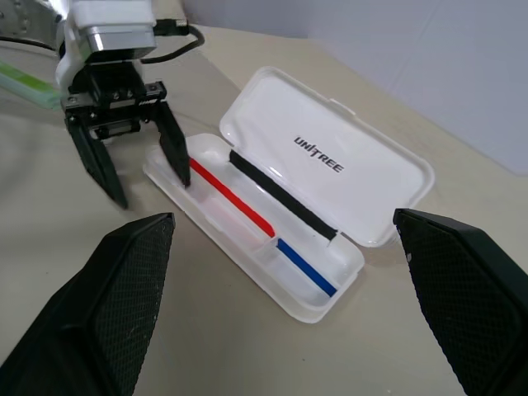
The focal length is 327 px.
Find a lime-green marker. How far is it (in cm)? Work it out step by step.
Position in the image: (28, 85)
Endpoints: (23, 97), (34, 75)
Size in the image = √((34 - 23)² + (97 - 75)²) = 25 px
Physical size ≈ 2.5 cm
Depth = focal length × physical size / size in the image = 327 × 2.5 / 25 = 32.7 cm
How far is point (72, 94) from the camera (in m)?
0.238
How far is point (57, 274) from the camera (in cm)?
20.3
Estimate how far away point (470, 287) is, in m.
0.066
